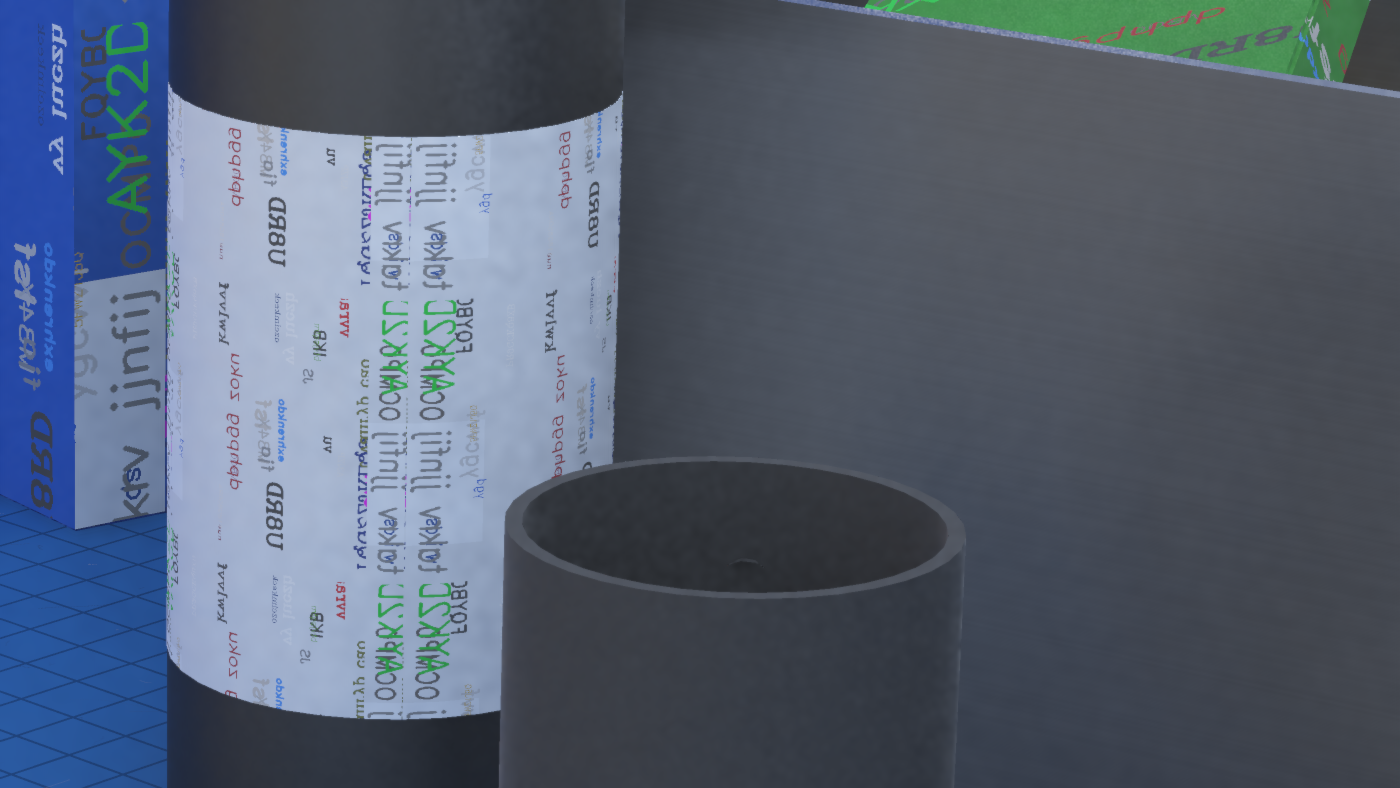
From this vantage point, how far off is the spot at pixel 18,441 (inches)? 49.2
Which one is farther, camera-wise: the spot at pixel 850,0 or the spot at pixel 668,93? spot at pixel 850,0
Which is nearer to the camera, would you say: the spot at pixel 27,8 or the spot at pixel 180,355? spot at pixel 180,355
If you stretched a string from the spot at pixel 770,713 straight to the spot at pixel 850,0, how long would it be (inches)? 19.1
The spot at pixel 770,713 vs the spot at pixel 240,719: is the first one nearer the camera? yes
